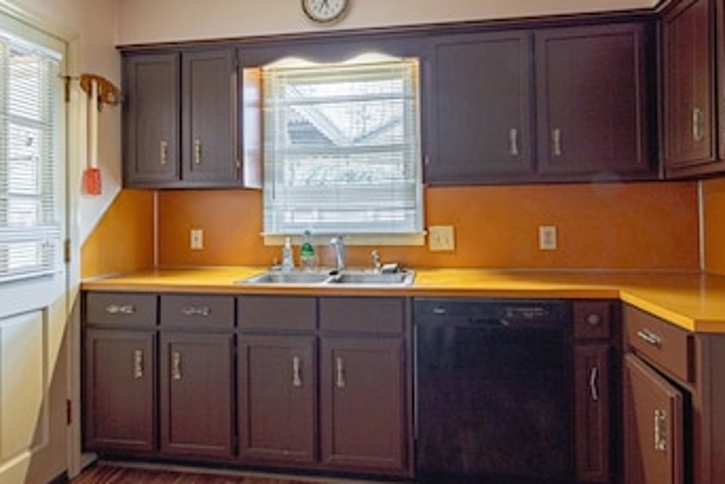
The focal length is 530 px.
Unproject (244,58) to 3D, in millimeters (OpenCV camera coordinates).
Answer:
(-621, -972, 2709)

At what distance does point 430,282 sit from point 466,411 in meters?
0.56

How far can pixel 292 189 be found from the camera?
2971 millimetres

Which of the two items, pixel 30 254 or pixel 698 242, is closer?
pixel 30 254

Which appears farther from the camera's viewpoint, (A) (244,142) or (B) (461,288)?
(A) (244,142)

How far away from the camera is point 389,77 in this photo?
2816 mm

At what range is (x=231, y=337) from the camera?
2434 mm

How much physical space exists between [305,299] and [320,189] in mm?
798

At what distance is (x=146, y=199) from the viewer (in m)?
3.08

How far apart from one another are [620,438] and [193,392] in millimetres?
1844

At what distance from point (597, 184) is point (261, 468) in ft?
7.04

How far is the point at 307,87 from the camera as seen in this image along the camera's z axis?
2907mm

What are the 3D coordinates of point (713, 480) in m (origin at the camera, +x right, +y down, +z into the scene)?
(1.01, 0.68, 1.57)

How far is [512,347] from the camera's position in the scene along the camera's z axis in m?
2.21

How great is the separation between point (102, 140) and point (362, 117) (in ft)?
4.42

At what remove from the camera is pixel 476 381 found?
224 centimetres

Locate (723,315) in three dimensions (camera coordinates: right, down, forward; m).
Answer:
(1.07, 0.21, 1.57)

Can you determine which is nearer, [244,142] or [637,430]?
[637,430]

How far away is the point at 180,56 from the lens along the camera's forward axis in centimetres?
276

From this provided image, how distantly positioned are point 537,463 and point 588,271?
99 centimetres

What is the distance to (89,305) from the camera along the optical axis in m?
2.55
